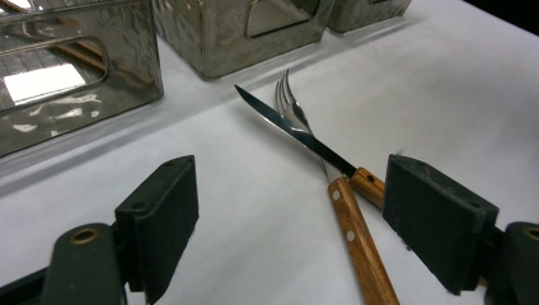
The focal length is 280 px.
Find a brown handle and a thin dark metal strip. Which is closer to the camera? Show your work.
Brown handle: at (376, 289), depth ≈ 13.8 cm
Thin dark metal strip: at (304, 137), depth ≈ 19.0 cm
Compare the depths: 13.8 < 19.0
Closer to the camera: brown handle
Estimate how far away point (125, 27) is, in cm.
15.1
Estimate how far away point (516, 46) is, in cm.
39.1
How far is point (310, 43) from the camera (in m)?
0.292
